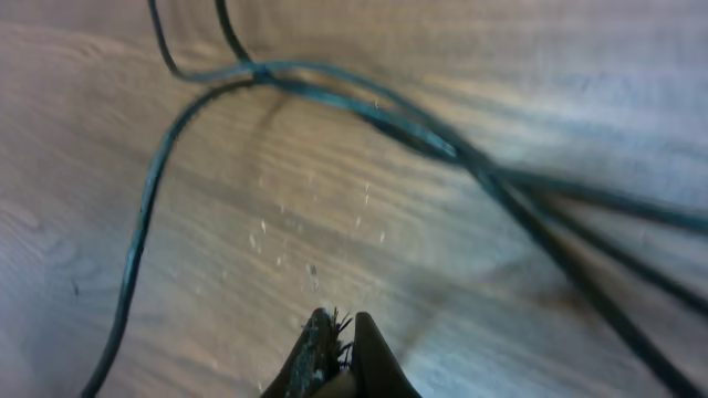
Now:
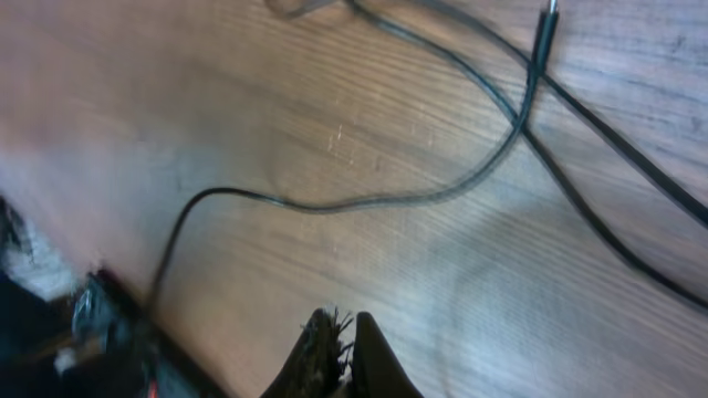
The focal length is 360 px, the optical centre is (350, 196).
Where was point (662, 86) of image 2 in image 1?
out of view
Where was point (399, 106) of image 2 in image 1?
[339, 185]
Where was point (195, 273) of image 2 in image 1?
out of view
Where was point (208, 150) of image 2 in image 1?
[111, 244]
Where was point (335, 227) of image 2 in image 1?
[261, 354]
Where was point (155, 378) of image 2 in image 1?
out of view
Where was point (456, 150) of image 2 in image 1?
[419, 247]
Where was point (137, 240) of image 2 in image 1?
[22, 362]
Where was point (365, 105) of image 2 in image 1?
[296, 185]
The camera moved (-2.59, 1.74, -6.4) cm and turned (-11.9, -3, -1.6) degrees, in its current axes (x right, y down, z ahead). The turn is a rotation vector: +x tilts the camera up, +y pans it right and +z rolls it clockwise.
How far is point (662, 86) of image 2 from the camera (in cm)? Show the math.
Match in image 1: out of view, so can't triangulate
Estimated depth ≈ 15.4 cm
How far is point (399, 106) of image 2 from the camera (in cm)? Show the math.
Match in image 1: (339, 185)
Lens distortion: small
With the camera's turn undone = (339, 185) rotated by (11.9, 3, 1.6) degrees = (359, 109)
Shift in x = 359 - 399 = -40 px
Pixels from centre = 359 - 350 = 9 px
Depth = (focal length × move right - pixels from centre × move ahead) / shift = (360 × (-2.59) - 9 × (-6.4)) / (-40) = (-932.4 - (-57.6)) / (-40) = -874.8 / (-40) = 21.9 cm
